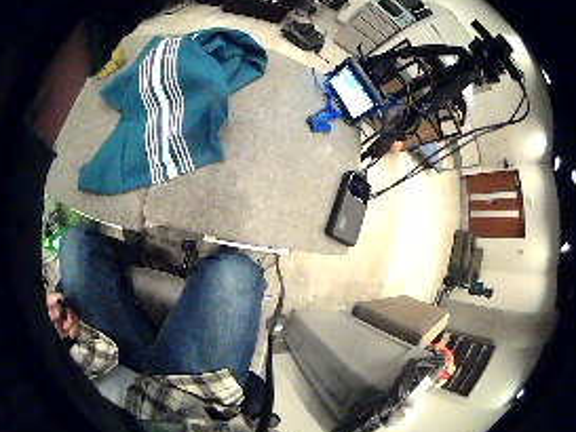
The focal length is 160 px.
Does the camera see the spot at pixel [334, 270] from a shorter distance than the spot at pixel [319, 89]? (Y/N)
N
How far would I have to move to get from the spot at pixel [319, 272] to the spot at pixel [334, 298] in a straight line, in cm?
24.3 cm
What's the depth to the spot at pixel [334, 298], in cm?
97.5 cm
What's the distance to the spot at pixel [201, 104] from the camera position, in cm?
18.7 cm
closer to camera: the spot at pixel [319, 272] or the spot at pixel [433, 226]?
The spot at pixel [319, 272]
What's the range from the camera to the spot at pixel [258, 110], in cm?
25.3 cm
